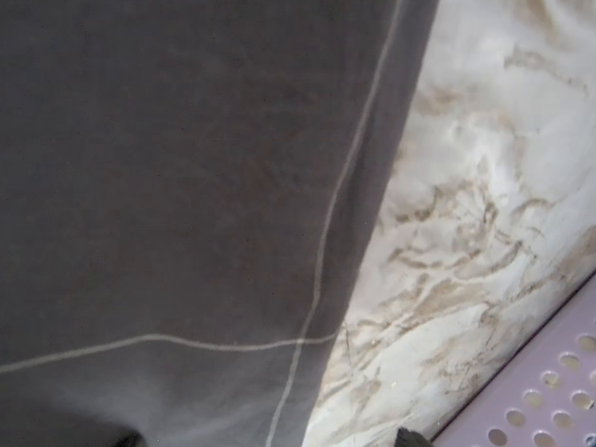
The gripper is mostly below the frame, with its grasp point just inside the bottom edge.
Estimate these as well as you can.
Looking at this frame, should the TCP go left to align with the grey cloth at pixel 105,142? Yes or no?
Answer: Yes
vertical offset, wrist-cam image, gripper line to the grey cloth at pixel 105,142
In inches, please. Answer in a sentence.
Answer: In the gripper's own frame, the grey cloth at pixel 105,142's up/down displacement from the approach line is 3.1 inches up.
